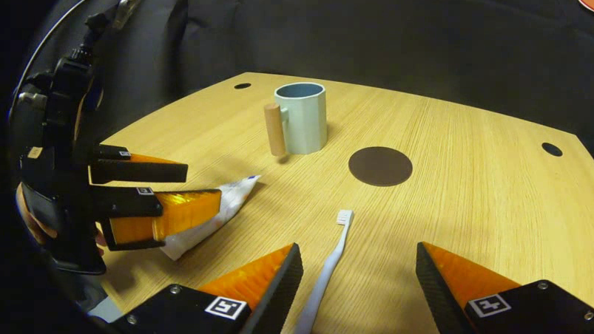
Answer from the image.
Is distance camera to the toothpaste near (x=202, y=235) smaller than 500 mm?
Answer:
yes
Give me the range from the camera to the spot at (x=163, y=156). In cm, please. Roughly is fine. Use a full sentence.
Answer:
The spot at (x=163, y=156) sits 41 cm from the camera.
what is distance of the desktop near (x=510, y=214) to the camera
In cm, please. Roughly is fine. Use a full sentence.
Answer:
The distance between the lens and the desktop near (x=510, y=214) is 19 cm.
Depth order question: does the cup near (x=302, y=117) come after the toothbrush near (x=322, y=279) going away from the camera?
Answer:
yes
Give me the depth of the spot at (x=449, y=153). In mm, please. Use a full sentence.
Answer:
The distance from the camera to the spot at (x=449, y=153) is 308 mm.
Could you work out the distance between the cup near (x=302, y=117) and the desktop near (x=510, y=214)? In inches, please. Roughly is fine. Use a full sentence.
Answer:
Between the cup near (x=302, y=117) and the desktop near (x=510, y=214), the distance is 12 in.
